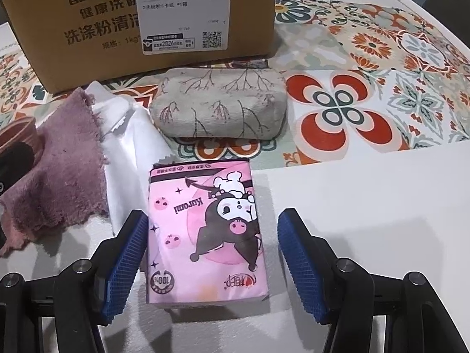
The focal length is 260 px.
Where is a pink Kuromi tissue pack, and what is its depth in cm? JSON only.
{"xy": [206, 230], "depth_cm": 11.0}
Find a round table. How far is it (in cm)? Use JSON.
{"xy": [399, 255], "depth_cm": 11.1}
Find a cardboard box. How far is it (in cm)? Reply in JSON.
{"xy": [140, 0], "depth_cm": 17.5}
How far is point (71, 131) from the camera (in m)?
0.160
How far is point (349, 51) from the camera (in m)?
0.237
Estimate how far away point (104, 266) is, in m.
0.076
